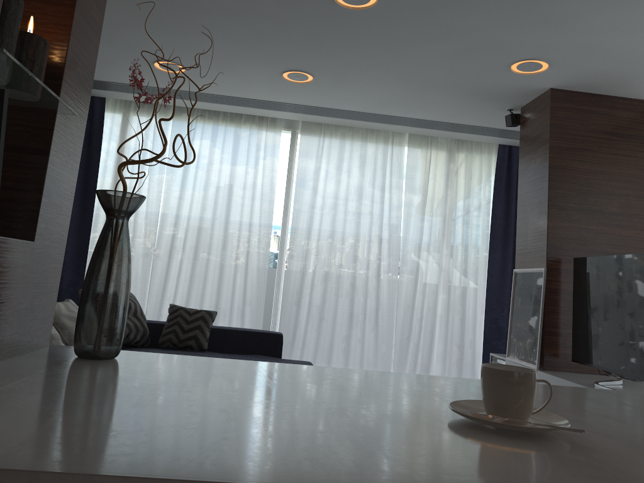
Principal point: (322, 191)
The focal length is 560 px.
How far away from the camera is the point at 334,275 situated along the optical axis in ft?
18.0

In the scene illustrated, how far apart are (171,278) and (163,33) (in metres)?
2.48

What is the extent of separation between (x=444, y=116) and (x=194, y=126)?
96.5 inches

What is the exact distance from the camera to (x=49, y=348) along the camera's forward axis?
1.20 m

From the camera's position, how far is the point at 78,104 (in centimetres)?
124

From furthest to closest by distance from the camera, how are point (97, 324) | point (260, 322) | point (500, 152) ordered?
point (97, 324) → point (500, 152) → point (260, 322)

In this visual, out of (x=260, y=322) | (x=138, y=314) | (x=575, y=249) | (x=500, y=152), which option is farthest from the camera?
(x=500, y=152)

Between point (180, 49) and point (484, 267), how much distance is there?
3595mm

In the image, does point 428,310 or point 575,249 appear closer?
point 575,249

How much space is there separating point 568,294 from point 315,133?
9.34 ft

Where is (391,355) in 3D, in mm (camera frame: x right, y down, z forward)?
(675, 1591, 5398)

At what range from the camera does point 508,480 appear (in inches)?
23.6

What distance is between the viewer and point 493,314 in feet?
18.2

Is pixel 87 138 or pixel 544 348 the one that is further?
pixel 87 138

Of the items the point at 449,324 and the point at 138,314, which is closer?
the point at 138,314

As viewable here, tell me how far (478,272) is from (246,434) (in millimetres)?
5237

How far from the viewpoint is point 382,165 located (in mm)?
5655

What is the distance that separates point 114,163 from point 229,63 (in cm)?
197

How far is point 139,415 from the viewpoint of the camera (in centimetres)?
72

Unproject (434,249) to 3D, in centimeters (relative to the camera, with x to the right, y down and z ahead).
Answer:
(114, 58, 563)

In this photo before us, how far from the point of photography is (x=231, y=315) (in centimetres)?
534

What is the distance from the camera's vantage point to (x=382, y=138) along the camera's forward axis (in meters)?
5.72

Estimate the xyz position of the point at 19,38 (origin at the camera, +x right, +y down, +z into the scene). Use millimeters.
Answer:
(-564, -285, 1034)
